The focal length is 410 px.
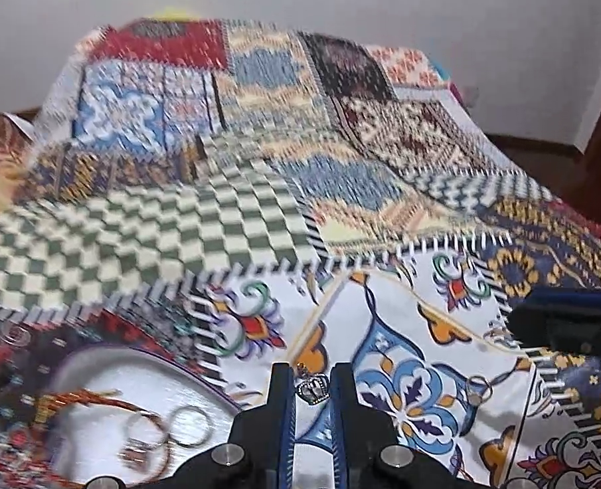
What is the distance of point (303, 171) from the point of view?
39.1cm

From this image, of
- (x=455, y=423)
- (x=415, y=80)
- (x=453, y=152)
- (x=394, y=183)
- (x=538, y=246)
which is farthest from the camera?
(x=415, y=80)

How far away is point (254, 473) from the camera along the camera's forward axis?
0.073 m

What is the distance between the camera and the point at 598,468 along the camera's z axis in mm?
153

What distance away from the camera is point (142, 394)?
0.178m

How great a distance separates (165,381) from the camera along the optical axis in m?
0.182

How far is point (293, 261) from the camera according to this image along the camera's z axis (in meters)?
0.258

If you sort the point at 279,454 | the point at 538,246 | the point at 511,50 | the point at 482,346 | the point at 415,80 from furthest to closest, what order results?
the point at 511,50 → the point at 415,80 → the point at 538,246 → the point at 482,346 → the point at 279,454

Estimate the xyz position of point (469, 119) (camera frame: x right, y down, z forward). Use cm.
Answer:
(30.8, -23.3, 68.2)

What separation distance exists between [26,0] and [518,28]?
1.966 metres

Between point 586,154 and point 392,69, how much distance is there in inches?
70.38

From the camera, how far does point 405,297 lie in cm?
24.9

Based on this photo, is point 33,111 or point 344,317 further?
point 33,111

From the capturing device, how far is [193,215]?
0.281 meters

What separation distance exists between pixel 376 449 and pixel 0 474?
0.201 metres

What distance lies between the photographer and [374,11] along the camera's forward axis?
4.417 ft

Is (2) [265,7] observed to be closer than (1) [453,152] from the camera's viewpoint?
No

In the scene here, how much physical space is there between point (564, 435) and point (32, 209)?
1.355 feet

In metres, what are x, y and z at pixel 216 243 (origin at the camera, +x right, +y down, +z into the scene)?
(-0.054, -0.001, 0.259)

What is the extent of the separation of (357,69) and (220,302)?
605 mm

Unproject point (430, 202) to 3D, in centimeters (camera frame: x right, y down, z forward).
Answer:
(13.5, -4.5, 41.1)

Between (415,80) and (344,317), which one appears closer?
(344,317)

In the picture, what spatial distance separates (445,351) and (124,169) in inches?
16.30
